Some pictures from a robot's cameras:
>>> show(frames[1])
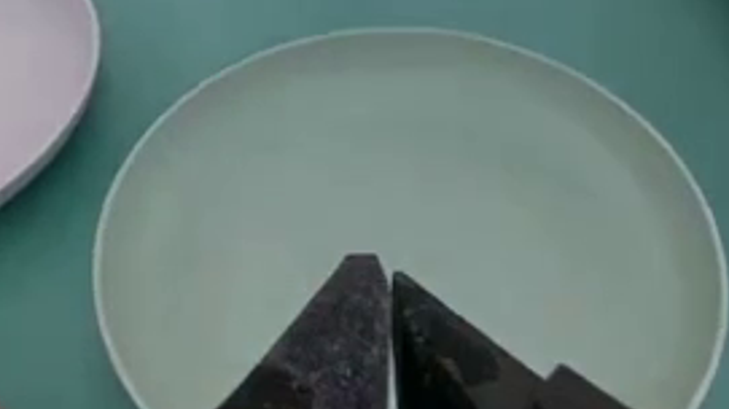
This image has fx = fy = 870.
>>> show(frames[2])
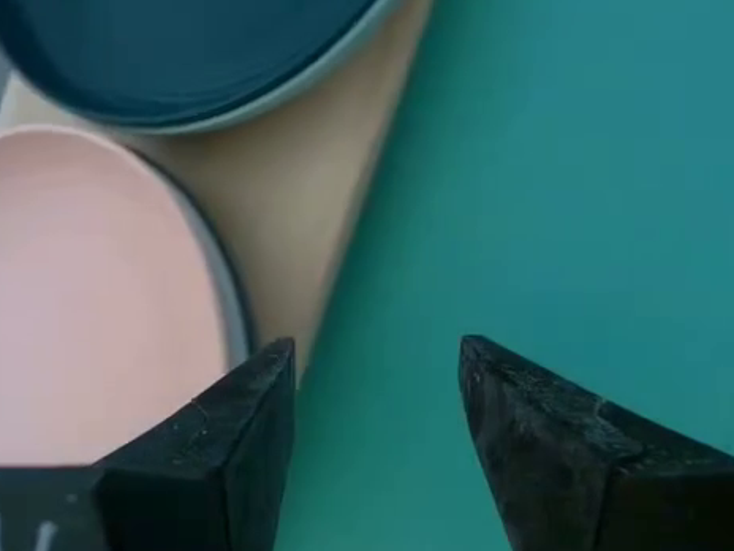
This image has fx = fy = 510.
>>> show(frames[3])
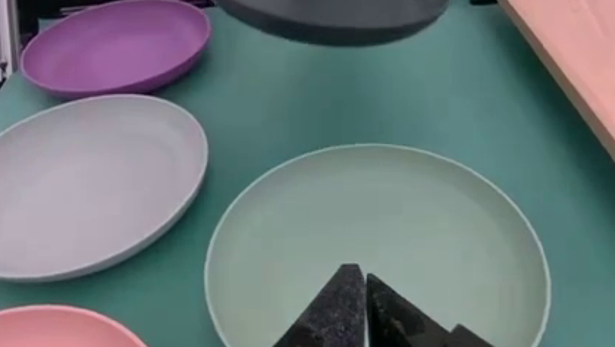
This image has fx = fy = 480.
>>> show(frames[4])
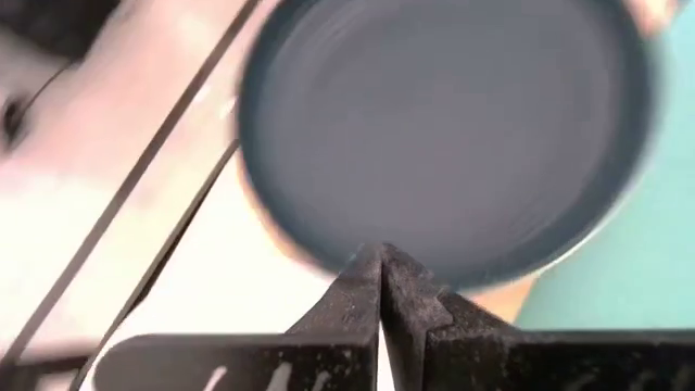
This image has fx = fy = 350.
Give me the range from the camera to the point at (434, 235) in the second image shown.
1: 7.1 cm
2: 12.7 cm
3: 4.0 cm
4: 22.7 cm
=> 4
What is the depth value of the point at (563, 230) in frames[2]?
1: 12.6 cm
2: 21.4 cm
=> 2
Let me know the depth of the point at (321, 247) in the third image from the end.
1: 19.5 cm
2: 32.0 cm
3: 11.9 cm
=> 1
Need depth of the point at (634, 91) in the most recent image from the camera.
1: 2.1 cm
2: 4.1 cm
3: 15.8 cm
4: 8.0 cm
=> 3
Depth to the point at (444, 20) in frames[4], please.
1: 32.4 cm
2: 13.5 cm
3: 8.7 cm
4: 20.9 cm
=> 4
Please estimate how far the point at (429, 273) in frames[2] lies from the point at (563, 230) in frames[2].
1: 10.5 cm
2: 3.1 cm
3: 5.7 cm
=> 3
